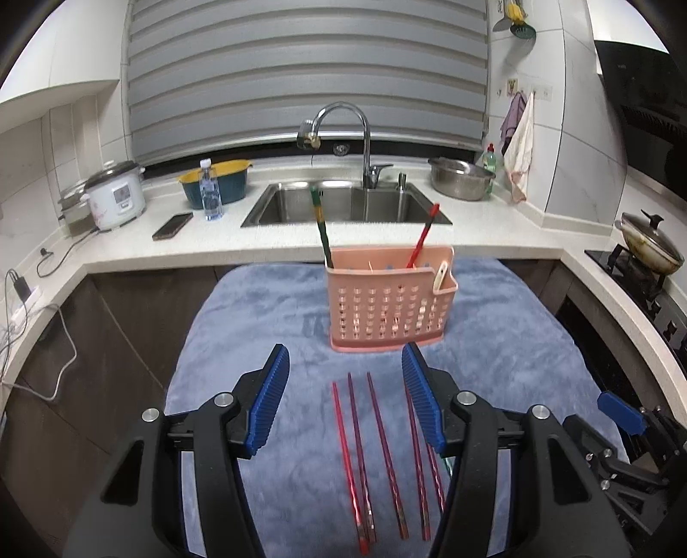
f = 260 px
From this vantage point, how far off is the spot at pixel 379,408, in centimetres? about 31.1 centimetres
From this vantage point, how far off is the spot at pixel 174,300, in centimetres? about 63.9 centimetres
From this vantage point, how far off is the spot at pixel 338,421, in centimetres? about 29.7 centimetres
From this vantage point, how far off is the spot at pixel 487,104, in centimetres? about 88.1 centimetres
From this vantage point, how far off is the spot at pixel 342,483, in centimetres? about 23.0 centimetres
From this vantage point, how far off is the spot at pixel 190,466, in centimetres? about 22.1 centimetres
